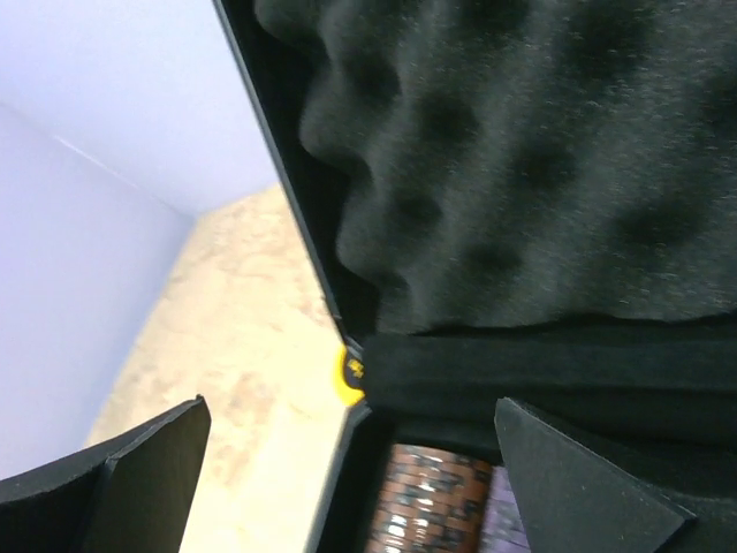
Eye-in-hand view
Question: How far away from the viewer does the spot at x=306, y=89 sit? In inches, please. Leave out the unit.
Answer: 7.5

Question: Find how much deeper the spot at x=271, y=290 is than the spot at x=270, y=107 in this image. In inches, please. Leave out the unit.
Answer: 9.7

Question: Need depth of the spot at x=295, y=478 from the camera. In inches, please. Leave out the unit.
Answer: 11.5

